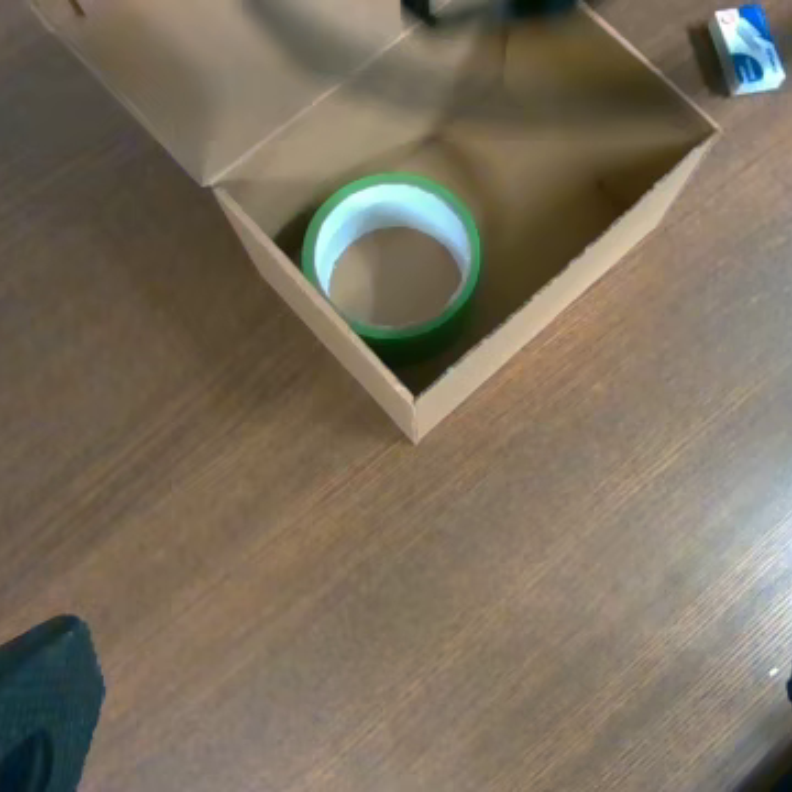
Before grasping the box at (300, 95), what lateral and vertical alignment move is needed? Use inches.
2.8 left; 2.1 up
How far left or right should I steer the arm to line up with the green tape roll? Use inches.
1.4 left
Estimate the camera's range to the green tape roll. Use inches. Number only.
15.3
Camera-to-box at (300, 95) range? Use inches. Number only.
12.7
